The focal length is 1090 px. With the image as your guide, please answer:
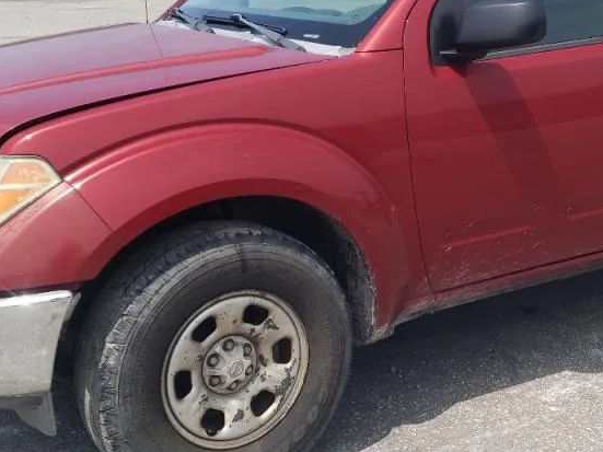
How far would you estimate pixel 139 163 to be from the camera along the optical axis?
307 centimetres

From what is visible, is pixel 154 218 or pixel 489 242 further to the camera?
pixel 489 242

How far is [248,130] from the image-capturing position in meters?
3.23

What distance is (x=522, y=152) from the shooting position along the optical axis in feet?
12.1

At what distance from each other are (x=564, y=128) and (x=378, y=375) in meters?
1.22

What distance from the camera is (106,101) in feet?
10.3

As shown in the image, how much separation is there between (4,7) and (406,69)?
21.0m

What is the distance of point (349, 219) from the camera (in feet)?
11.1

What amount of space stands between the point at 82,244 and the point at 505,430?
1.58 m

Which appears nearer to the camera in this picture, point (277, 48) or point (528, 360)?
point (277, 48)

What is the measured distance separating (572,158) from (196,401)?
1552mm

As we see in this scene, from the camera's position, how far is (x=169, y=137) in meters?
3.13

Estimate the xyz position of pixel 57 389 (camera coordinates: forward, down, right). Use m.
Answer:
(3.92, 0.56, -0.83)

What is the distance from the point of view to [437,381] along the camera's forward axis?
13.6ft

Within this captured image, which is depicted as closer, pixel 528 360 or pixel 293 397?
pixel 293 397

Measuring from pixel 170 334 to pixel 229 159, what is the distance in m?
0.52

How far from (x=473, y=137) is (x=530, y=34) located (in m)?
0.42

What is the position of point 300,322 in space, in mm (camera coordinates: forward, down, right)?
(3379, 294, 0)

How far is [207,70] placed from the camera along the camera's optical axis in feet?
11.0

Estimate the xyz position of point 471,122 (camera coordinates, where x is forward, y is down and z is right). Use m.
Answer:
(3.57, -0.34, 0.56)

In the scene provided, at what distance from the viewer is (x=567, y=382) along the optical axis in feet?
13.2
